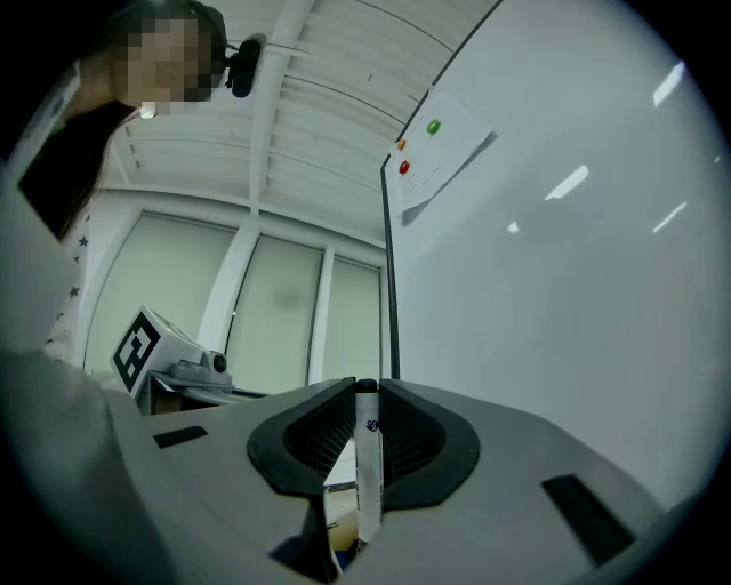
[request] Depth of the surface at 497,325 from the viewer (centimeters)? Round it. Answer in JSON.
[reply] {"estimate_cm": 13}
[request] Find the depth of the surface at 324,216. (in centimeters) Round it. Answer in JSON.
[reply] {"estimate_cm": 193}
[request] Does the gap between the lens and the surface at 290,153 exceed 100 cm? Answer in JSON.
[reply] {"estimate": true}
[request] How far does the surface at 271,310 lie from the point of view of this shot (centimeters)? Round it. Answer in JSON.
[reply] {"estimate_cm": 163}
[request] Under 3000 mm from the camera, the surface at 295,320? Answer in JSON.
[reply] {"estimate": true}
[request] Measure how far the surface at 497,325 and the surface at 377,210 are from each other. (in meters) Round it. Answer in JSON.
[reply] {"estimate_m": 2.12}
